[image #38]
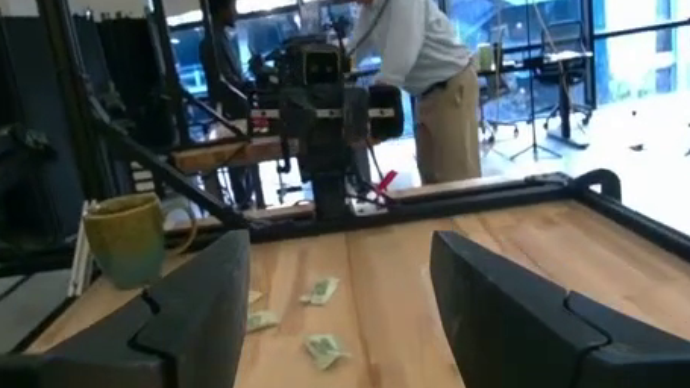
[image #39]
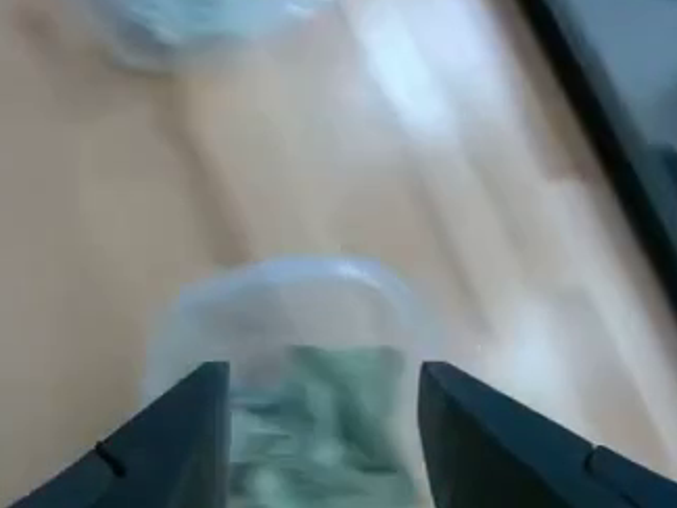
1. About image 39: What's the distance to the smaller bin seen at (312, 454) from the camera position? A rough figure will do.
18cm
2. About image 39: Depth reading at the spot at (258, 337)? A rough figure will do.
18cm
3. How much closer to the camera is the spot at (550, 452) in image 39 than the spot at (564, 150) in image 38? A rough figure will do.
402cm
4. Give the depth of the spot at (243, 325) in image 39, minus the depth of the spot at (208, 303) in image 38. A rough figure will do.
11cm
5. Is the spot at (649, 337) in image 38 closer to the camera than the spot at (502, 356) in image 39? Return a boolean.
True
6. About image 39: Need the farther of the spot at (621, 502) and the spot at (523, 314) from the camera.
The spot at (523, 314)
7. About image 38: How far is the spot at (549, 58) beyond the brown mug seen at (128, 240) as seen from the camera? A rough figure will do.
375cm
